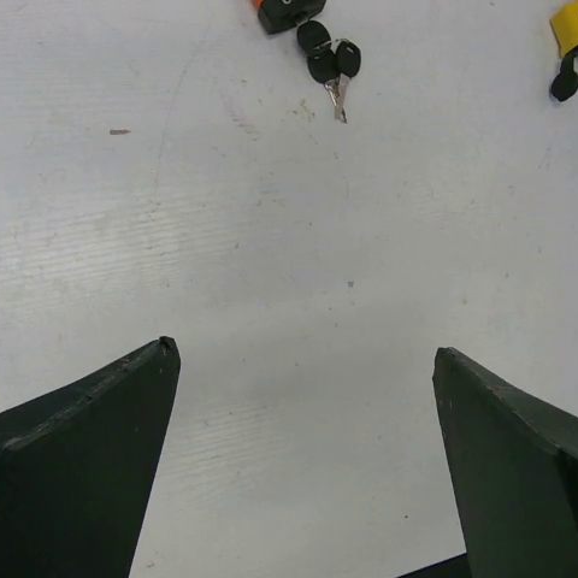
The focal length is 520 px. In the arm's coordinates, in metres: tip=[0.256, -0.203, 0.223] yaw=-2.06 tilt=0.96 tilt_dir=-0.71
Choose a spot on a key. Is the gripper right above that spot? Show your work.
Key: at (347, 53)
Going straight down, the gripper lands at: (221, 332)
Offset right in the picture ≈ 0.082 m
Offset up in the picture ≈ 0.197 m
Picture right, in the arm's axes = (cos(yaw), sin(yaw)) = (cos(-2.06), sin(-2.06)) = (-0.470, -0.883)
Picture up, in the arm's axes = (-sin(yaw), cos(yaw)) = (0.883, -0.470)
Move = offset right * picture right + offset up * picture up = 0.082 * (-0.470, -0.883) + 0.197 * (0.883, -0.470) = (0.135, -0.165) m
Goal = tip + move = (0.256, -0.203) + (0.135, -0.165) = (0.391, -0.368) m
Distance to move = sqrt(0.135^2 + (-0.165)^2) = 0.213 m
Lined up (within 0.02 m)? 0.213 >= 0.02, so no
